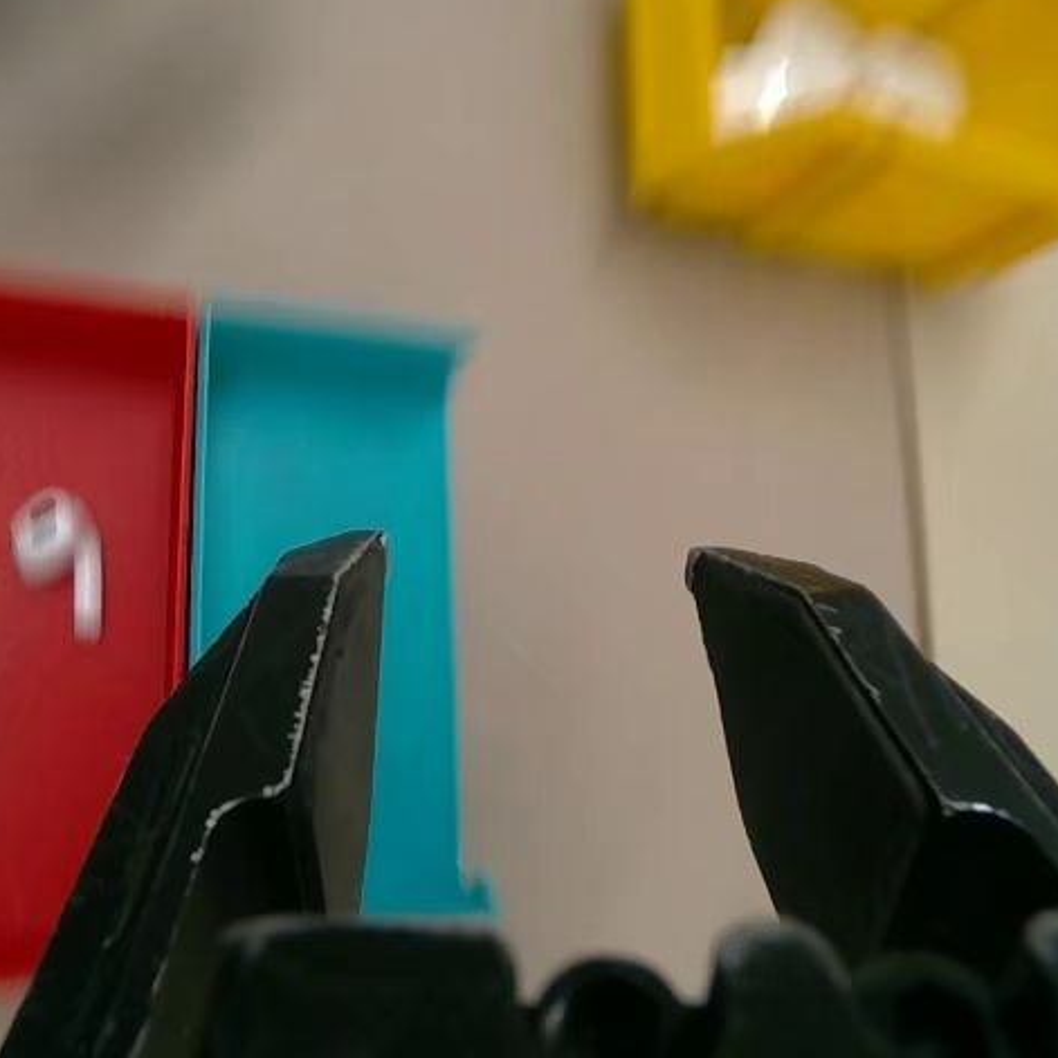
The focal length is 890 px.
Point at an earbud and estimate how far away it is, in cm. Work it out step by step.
Pixel: (55, 535)
Opposite edges: (20, 570), (100, 561)
Apparent size = √((100 − 20)² + (570 − 561)²) = 81 px
Physical size ≈ 1.9 cm
Depth = focal length × physical size / apparent size = 890 × 1.9 / 81 = 20.9 cm
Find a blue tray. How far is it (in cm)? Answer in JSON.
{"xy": [320, 407], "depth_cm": 23.9}
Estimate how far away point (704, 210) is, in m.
0.290
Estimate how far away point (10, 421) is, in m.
0.211
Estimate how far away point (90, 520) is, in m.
0.208
